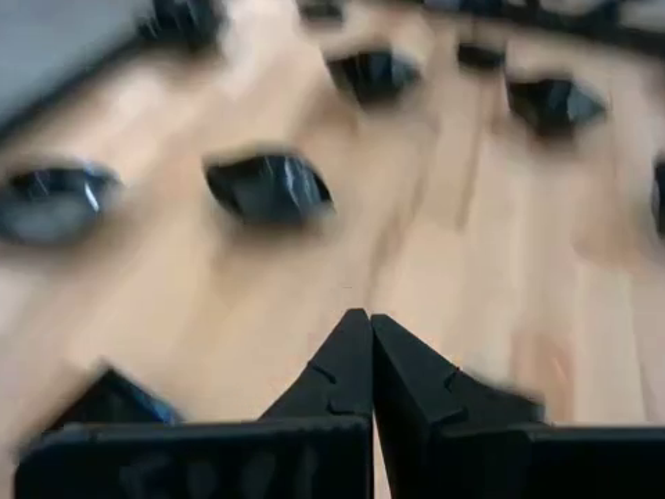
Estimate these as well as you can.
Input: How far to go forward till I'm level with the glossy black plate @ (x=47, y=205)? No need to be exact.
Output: 0.23 metres
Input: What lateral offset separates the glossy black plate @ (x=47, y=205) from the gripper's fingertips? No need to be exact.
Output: left by 0.23 metres
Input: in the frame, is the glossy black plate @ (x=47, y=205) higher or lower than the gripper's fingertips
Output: higher
